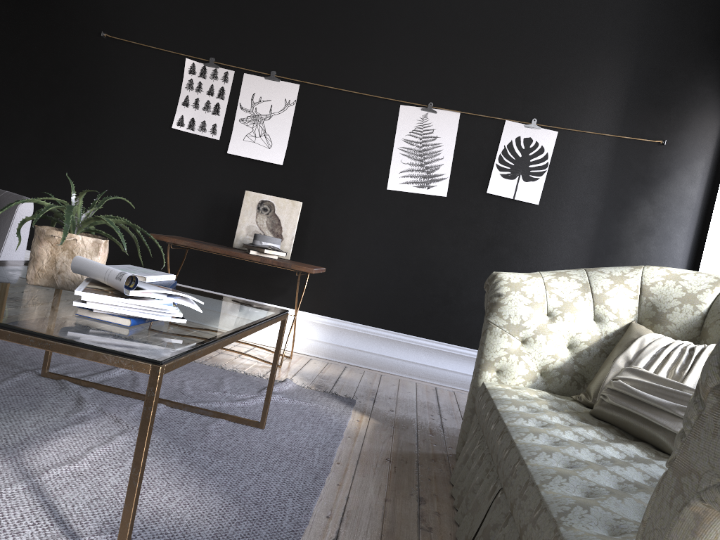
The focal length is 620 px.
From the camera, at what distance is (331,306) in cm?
493

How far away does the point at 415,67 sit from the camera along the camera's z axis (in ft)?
15.8

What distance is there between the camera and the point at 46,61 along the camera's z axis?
16.6 ft

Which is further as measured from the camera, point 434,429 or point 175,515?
point 434,429

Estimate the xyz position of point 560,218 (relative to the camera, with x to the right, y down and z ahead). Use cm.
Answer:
(153, -49, 476)

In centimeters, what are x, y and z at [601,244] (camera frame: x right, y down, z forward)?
(184, -29, 474)

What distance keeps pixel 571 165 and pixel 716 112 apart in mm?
1112

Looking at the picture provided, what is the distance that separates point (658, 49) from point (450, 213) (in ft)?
6.40

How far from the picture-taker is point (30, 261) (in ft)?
6.70

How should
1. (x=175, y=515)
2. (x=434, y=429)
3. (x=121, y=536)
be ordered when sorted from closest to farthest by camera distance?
(x=121, y=536), (x=175, y=515), (x=434, y=429)

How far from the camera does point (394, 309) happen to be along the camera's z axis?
193 inches

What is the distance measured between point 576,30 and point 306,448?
12.4ft

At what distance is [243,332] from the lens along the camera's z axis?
2.09 meters

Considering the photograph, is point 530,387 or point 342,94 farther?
point 342,94

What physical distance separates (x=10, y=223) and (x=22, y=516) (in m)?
2.21

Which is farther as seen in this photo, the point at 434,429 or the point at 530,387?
the point at 434,429

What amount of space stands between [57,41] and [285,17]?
187cm

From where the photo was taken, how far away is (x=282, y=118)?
4905mm

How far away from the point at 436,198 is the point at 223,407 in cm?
251

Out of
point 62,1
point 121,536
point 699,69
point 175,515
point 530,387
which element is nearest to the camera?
point 121,536

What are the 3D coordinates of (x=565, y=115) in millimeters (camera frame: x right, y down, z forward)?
(1559, -1264, 4724)

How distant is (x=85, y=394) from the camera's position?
281 cm

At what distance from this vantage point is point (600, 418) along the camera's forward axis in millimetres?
2413
